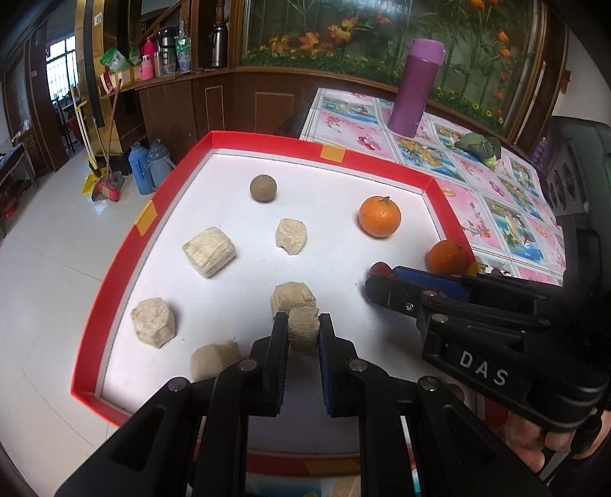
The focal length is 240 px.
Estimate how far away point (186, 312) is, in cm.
12.8
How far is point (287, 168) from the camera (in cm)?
23.3
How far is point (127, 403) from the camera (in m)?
0.087
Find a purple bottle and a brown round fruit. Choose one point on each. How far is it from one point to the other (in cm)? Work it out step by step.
Purple bottle: pixel (415, 87), depth ≈ 31.6 cm
Brown round fruit: pixel (262, 187), depth ≈ 18.2 cm
Offset across the image ≈ 35.8 cm
Depth offset = 31.6 − 18.2 = 13.4 cm
Total distance = √(offset across the image² + depth offset²) = √(35.8² + 13.4²) = 38.2 cm
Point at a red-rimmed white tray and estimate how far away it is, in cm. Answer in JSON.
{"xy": [180, 180], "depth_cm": 17.8}
